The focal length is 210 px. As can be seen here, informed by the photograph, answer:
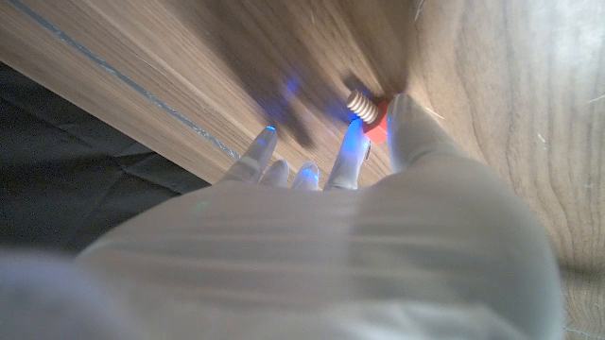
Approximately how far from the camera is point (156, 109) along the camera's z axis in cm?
27.7

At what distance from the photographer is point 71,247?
14.78 inches

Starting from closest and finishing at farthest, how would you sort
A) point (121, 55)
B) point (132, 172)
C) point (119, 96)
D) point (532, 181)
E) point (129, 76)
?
point (532, 181), point (121, 55), point (129, 76), point (119, 96), point (132, 172)

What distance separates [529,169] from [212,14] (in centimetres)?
23.6

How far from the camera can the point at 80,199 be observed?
1.266 ft

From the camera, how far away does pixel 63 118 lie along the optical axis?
0.376m

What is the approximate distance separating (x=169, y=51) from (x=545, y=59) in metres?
0.241

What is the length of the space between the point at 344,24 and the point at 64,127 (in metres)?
0.525

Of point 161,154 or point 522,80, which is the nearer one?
point 522,80

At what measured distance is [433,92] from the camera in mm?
125

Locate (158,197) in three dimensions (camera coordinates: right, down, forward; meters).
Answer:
(-0.322, 0.042, 0.458)

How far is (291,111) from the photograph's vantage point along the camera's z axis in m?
0.186

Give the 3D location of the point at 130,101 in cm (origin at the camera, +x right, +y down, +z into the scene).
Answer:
(-23.7, -9.5, 28.4)

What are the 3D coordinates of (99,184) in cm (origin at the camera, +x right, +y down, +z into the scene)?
(-39.6, 1.3, 40.3)

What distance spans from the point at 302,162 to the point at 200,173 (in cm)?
31.0

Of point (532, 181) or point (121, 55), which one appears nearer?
point (532, 181)

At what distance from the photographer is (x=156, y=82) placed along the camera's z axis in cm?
22.4

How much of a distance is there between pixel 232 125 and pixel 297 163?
0.088 m

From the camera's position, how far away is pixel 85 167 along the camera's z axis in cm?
39.3

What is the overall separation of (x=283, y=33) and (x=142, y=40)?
13.4cm

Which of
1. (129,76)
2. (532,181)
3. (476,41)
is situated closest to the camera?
(476,41)

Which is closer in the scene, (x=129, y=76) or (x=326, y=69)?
(x=326, y=69)

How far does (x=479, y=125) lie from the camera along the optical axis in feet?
0.437
